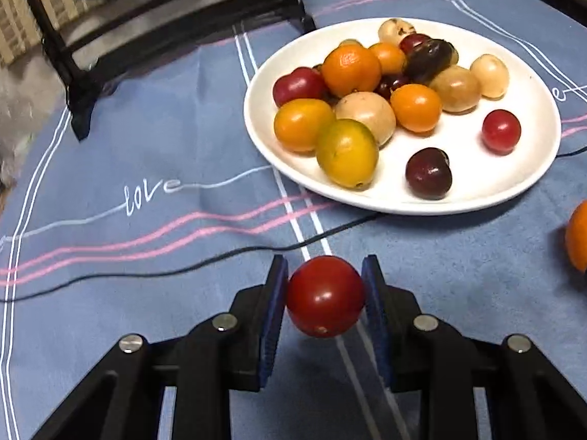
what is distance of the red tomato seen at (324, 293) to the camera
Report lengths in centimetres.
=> Maybe 10.4 cm.
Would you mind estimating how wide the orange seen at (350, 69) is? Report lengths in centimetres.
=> Roughly 4.4 cm.
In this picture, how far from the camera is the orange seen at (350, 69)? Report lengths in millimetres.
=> It's about 214 mm away.
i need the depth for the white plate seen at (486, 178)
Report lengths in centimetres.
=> Approximately 19.2 cm.
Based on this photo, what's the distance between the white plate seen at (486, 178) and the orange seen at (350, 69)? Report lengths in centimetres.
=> Roughly 12.2 cm.
